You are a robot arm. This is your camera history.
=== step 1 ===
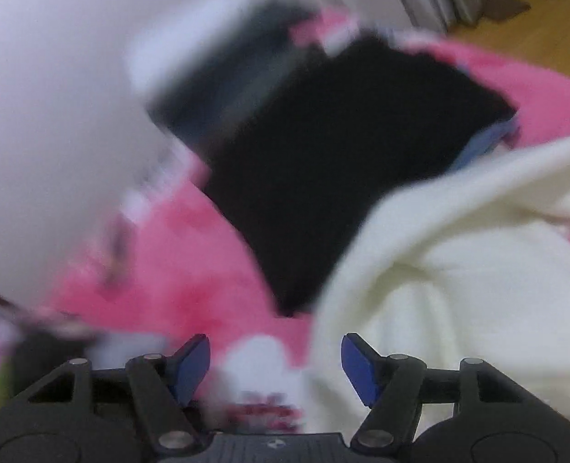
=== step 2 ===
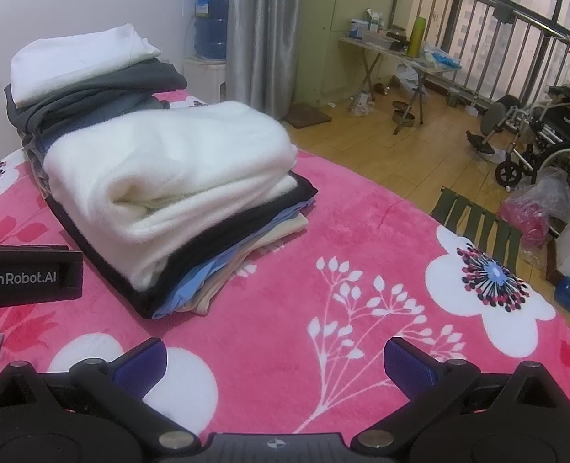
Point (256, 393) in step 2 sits 283 mm from the camera.
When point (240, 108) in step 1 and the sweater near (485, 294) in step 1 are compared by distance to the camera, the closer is the sweater near (485, 294) in step 1.
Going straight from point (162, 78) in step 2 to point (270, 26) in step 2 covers 1077 mm.
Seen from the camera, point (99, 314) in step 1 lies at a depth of 516 mm.
